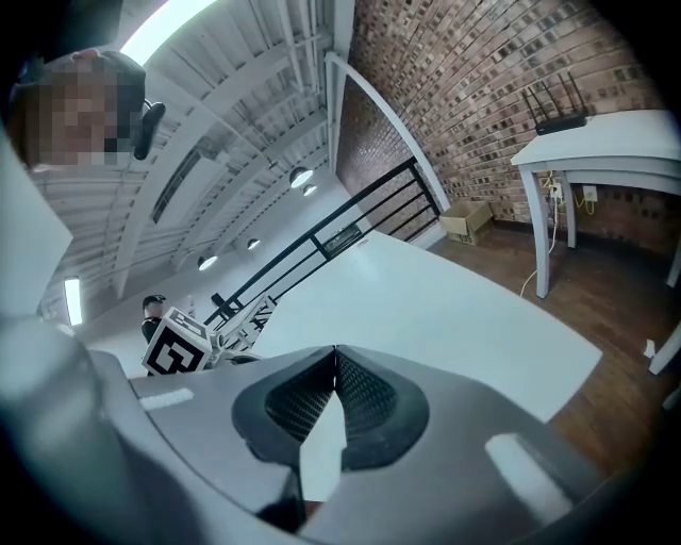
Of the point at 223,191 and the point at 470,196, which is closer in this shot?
the point at 470,196

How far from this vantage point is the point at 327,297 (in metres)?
0.456

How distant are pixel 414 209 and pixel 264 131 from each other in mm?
2797

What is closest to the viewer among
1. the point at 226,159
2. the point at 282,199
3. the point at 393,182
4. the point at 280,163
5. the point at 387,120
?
the point at 387,120

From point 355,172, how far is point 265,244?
10.898 ft

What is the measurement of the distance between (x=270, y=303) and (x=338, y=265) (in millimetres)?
1329

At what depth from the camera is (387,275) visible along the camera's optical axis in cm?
33.2

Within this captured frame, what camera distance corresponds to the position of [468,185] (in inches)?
45.34

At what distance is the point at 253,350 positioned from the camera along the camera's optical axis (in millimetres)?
460

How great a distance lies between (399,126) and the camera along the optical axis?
121.2cm

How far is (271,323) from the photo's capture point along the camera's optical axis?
1.911 ft

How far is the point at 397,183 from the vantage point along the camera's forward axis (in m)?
2.349

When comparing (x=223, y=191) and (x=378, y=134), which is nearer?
(x=378, y=134)

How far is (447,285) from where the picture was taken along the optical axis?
194mm

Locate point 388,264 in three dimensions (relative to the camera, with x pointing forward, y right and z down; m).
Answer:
(0.367, 0.118, -0.009)

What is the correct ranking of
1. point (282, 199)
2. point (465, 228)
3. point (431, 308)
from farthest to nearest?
point (282, 199) → point (465, 228) → point (431, 308)

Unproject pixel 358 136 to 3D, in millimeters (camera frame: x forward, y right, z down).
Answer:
(2268, 329, -2223)

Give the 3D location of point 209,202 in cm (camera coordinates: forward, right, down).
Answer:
(273.4, -273.6, -139.2)

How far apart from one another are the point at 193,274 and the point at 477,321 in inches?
212.51

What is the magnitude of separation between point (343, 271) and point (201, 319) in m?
4.602

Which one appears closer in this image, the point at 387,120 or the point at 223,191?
the point at 387,120

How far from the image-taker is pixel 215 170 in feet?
5.725

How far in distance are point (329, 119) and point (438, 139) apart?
2210 millimetres
